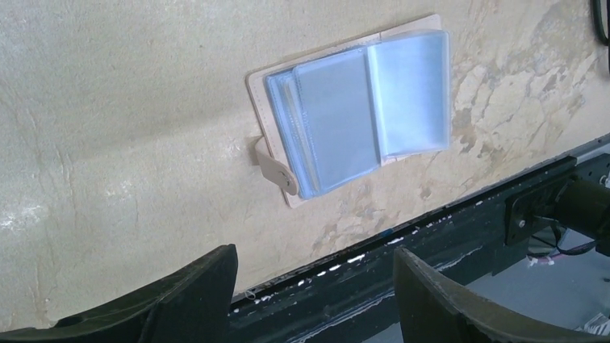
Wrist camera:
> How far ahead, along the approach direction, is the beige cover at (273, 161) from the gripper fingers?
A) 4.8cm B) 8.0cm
B
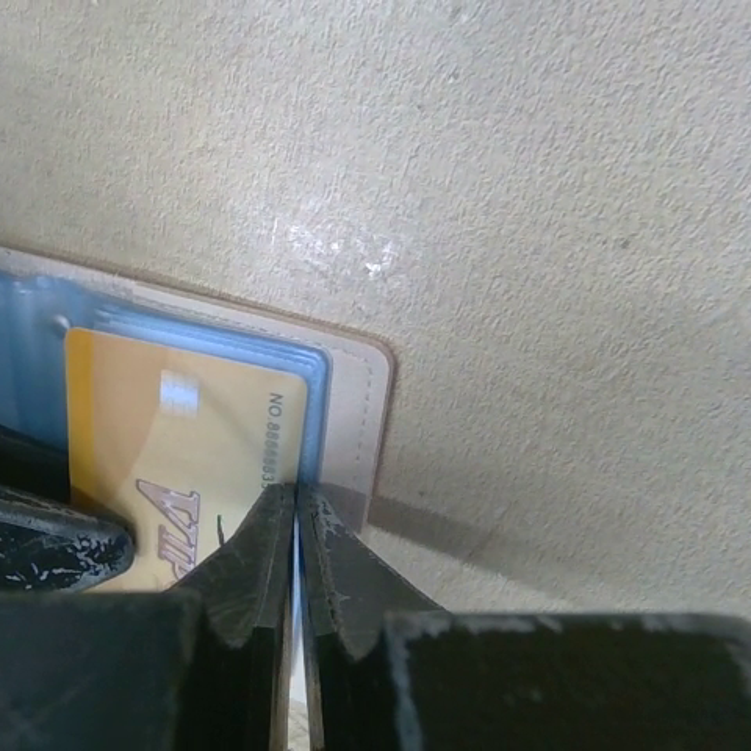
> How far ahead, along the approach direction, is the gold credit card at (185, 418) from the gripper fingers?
1.5cm
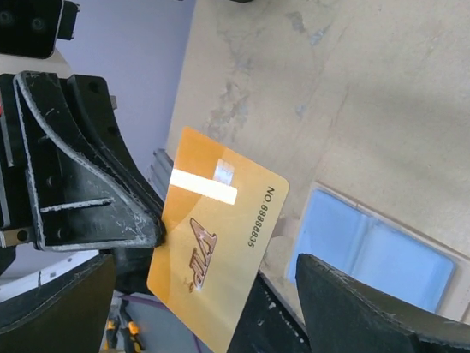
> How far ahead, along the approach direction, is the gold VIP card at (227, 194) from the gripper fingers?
1.6cm
